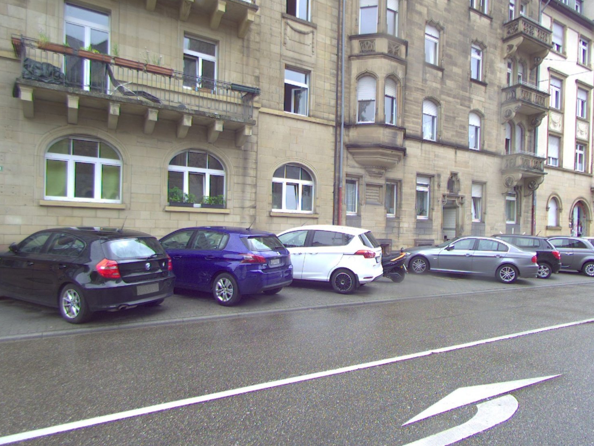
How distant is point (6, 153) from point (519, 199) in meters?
24.7

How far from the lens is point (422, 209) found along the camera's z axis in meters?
20.2

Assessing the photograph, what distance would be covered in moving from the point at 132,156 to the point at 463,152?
1639 centimetres

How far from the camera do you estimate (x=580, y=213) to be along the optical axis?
28037mm

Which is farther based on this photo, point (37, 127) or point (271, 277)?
point (37, 127)

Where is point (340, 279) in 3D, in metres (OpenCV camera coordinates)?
(1.05, 1.32, 9.56)

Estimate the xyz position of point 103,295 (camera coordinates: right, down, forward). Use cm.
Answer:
(-293, 106, 613)

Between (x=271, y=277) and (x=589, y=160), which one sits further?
(x=589, y=160)

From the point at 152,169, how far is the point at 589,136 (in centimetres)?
3008

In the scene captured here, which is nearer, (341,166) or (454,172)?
(341,166)

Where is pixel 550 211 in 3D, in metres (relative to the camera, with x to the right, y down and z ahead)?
(16.75, -0.73, 25.82)

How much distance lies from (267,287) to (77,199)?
6518 millimetres

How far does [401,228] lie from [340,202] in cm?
371

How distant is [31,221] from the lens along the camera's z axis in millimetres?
11143

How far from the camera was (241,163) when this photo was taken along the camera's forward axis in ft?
46.6

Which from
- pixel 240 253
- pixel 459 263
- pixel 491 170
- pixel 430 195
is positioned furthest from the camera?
pixel 491 170

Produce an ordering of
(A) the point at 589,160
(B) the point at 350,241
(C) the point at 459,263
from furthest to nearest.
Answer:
(A) the point at 589,160, (C) the point at 459,263, (B) the point at 350,241

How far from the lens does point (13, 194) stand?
10936 millimetres

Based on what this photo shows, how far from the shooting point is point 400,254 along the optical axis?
11.5 m

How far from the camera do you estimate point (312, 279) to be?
10.2 meters

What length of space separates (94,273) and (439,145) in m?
17.8

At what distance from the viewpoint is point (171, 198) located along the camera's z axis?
12943 millimetres

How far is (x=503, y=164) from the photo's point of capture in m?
22.3
